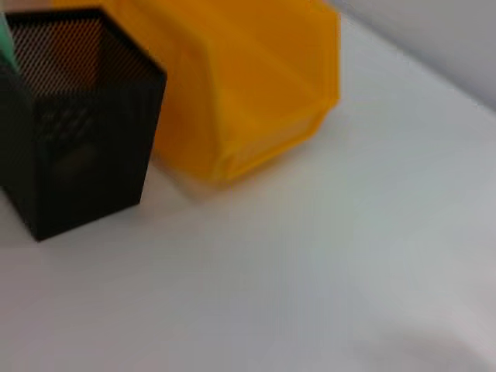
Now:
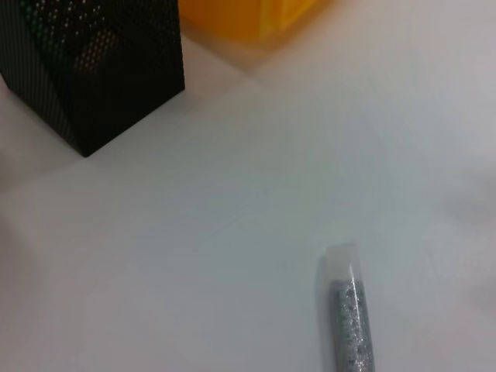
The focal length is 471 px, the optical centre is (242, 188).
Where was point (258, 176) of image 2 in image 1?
[181, 291]
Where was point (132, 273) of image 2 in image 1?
[46, 354]
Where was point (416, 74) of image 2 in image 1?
[328, 237]
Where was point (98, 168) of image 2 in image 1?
[44, 253]
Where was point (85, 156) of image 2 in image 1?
[38, 240]
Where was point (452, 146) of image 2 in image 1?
[344, 303]
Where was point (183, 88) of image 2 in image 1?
[137, 203]
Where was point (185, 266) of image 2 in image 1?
[96, 358]
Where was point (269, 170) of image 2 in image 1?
[192, 288]
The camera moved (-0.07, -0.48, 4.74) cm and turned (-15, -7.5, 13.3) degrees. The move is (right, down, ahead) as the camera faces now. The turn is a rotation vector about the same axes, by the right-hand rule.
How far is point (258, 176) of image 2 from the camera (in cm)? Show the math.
In image 1: (181, 291)
Lens distortion: small
Corrected for the turn = (181, 291) rotated by (15, 7.5, -13.3) degrees = (254, 171)
Parallax in y = 171 - 176 = -5 px, too small to triangulate
Estimated depth ≈ 24.8 cm
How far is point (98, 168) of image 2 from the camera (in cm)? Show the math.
In image 1: (44, 253)
Lens distortion: small
Corrected for the turn = (44, 253) rotated by (15, 7.5, -13.3) degrees = (120, 164)
Parallax in x = 120 - 98 = 22 px
Pixels from centre = 120 - 242 = -122 px
Depth = (focal length × move right - pixels from centre × move ahead) / parallax = (471 × (-0.07) - (-122) × 4.74) / 22 = (-32.97 - (-578.28)) / 22 = 545.31 / 22 = 24.8 cm
